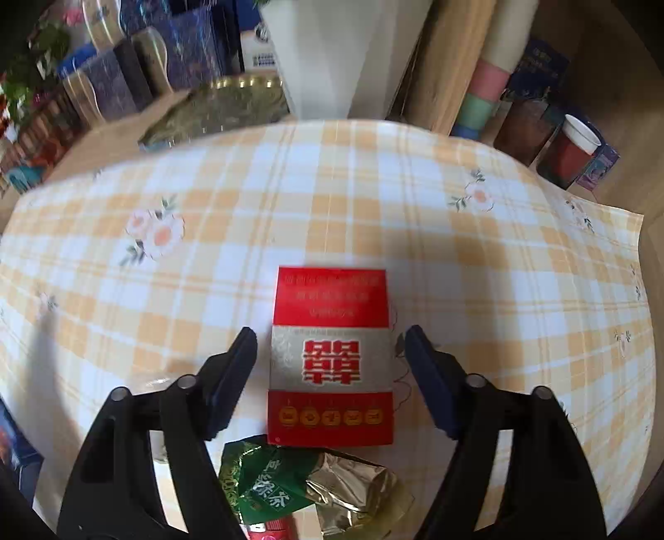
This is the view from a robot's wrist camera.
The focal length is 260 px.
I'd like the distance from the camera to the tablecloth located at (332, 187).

Roughly 185 mm.

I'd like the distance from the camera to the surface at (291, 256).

Roughly 157 mm.

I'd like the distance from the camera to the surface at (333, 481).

Roughly 76 mm.

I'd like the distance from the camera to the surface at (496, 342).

Roughly 137 mm.

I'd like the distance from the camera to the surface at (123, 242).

Roughly 155 mm.

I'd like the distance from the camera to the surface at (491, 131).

Roughly 280 mm.

